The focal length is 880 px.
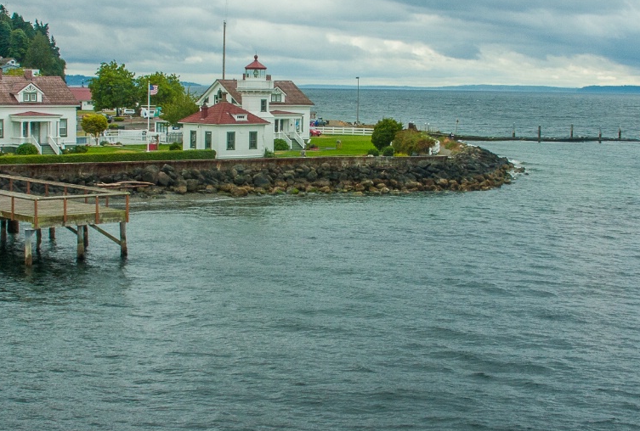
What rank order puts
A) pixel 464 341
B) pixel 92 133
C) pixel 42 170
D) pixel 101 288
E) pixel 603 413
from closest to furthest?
1. pixel 603 413
2. pixel 464 341
3. pixel 101 288
4. pixel 42 170
5. pixel 92 133

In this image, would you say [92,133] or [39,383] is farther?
[92,133]

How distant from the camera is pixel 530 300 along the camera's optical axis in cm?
3150

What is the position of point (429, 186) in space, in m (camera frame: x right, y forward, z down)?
(7.75, 62.30, -2.08)

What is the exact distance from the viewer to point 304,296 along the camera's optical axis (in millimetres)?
30966

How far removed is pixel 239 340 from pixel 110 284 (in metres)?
8.01

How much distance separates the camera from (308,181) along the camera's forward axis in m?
59.8

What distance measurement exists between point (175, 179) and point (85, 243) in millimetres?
20247

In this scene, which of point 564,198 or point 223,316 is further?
point 564,198

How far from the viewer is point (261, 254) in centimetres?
3780

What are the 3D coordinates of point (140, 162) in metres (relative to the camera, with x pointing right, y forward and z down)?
(-11.61, 56.26, -3.44)

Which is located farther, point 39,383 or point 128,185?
point 128,185

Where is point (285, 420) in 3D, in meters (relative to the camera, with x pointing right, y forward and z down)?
(-0.81, 20.29, 4.74)

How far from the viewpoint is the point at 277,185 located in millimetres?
58194

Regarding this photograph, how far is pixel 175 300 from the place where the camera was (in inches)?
1173

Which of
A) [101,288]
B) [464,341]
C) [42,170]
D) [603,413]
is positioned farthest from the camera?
[42,170]

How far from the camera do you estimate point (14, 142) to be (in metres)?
58.7

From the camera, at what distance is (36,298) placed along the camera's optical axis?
2977 centimetres

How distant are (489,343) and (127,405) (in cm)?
1113

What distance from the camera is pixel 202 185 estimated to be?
184ft

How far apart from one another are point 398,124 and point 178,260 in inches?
1532

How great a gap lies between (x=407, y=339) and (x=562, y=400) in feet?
18.0

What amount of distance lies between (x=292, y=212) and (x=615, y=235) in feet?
57.3
